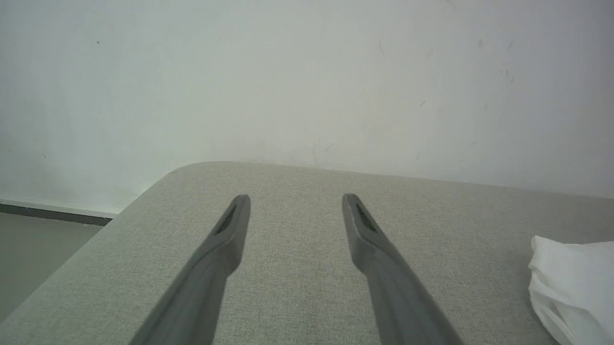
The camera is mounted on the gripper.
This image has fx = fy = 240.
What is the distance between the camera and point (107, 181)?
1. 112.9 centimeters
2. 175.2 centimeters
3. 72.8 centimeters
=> 3
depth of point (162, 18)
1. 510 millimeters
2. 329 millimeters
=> 1
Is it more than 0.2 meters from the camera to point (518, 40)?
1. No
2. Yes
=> 2
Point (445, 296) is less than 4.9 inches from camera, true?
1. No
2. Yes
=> 1
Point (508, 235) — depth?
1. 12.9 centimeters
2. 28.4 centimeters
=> 2
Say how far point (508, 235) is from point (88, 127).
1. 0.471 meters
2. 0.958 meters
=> 2
